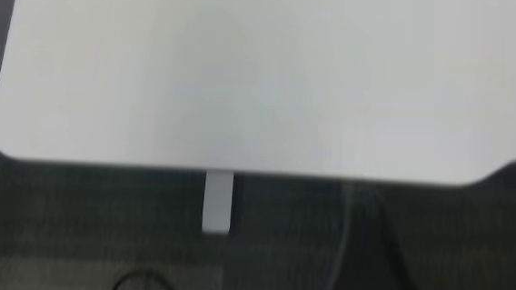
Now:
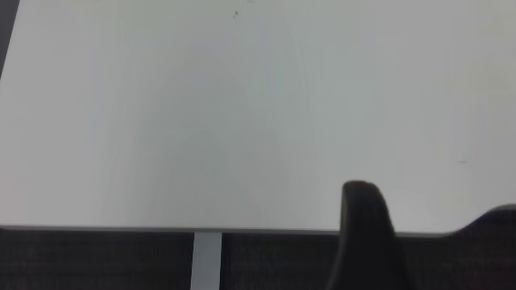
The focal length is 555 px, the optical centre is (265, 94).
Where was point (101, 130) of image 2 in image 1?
[115, 65]
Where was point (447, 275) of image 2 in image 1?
[454, 208]
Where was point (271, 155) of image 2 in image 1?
[287, 98]
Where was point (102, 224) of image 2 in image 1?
[116, 159]
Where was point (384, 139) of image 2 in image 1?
[404, 86]
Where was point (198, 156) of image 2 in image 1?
[213, 97]
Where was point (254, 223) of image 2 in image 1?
[268, 165]
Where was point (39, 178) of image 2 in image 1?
[54, 112]
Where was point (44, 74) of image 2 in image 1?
[58, 4]
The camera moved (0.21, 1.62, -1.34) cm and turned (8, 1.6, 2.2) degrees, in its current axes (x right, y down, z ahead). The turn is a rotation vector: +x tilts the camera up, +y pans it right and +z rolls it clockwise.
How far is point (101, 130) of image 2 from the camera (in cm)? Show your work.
In image 1: (115, 65)
Lens distortion: small
With the camera's turn undone = (115, 65) rotated by (-8, -1.6, -2.2) degrees = (98, 149)
Disparity in y = 149 − 130 = 19 px
Pixels from centre = 149 − 94 = 55 px
Depth = (focal length × move down − pixels from centre × move ahead) / disparity = (555 × 1.62 − 55 × (-1.34)) / 19 = (899.1 − (-73.7)) / 19 = 972.8 / 19 = 51.2 cm
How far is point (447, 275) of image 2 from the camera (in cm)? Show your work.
In image 1: (454, 208)
Lens distortion: small
With the camera's turn undone = (454, 208) rotated by (-8, -1.6, -2.2) degrees = (450, 283)
Disparity in y = 283 − 275 = 8 px, too small to triangulate
Depth by eye ≈ 120.9 cm
